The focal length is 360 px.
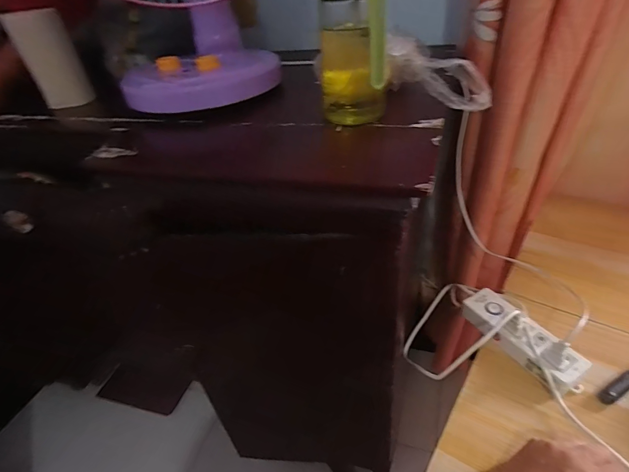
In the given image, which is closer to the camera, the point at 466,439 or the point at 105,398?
the point at 466,439

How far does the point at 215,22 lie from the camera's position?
569 millimetres

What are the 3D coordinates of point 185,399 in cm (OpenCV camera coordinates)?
(-37.9, 48.5, 108.1)

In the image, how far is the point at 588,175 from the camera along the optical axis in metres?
0.771

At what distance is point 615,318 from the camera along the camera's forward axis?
53.0 centimetres

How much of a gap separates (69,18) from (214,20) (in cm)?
22.4

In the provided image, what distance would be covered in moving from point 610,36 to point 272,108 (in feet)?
1.759

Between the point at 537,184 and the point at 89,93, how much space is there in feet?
2.685

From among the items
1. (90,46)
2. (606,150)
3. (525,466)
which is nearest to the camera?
(525,466)

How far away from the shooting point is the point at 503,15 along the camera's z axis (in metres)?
0.545

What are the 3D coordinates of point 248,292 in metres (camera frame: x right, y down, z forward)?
(-0.135, 0.118, 0.760)

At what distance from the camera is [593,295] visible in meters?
0.579

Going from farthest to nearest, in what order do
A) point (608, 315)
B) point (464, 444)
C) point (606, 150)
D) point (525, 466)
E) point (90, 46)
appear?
point (606, 150) > point (90, 46) > point (608, 315) > point (464, 444) > point (525, 466)

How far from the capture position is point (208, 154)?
2.166 ft

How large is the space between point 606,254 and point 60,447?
4.514 feet

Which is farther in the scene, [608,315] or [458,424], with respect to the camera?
[608,315]

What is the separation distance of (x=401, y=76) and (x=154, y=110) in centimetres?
33.5

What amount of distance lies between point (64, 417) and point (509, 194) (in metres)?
1.241

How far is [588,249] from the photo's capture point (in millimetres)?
681

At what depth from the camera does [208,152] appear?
0.657m

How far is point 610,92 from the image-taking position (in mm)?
605

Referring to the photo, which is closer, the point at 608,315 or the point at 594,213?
the point at 608,315

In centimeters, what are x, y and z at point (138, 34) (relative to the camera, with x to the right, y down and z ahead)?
(-29.4, -34.0, 64.0)
